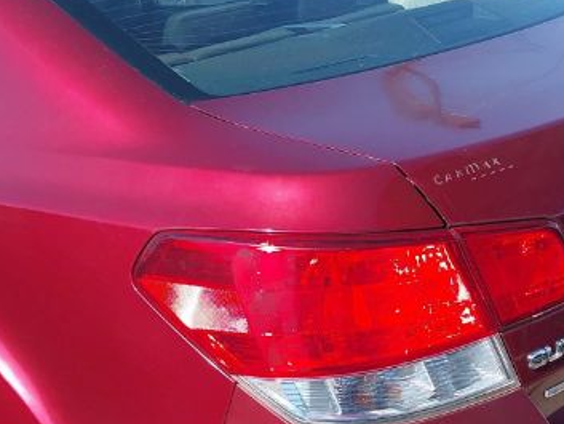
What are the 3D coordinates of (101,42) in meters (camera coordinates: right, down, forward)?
(-0.31, -0.29, 2.05)

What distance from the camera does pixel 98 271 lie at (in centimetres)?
184

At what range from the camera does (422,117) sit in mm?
1928

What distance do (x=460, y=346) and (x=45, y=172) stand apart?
2.40 ft

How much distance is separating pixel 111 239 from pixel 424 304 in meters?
0.49

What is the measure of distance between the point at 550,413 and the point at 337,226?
463 mm

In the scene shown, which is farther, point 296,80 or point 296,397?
point 296,80

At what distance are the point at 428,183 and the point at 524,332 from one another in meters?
0.27

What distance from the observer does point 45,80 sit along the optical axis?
6.58ft

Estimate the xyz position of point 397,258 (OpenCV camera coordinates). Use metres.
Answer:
(0.16, 0.07, 1.72)

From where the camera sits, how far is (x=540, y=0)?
271 centimetres

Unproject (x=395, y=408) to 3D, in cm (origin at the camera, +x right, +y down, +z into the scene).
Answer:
(16, 28, 169)

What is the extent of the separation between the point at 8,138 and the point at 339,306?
0.69m

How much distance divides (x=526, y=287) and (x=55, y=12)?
3.11ft

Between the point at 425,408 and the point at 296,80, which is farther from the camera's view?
the point at 296,80

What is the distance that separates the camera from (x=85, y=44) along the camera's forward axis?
2039 mm

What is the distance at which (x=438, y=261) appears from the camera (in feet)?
5.69

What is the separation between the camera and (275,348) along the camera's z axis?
5.57 ft

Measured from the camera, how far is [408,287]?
5.63 feet

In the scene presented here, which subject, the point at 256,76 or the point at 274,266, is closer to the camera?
the point at 274,266

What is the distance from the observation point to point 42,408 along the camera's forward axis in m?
1.92
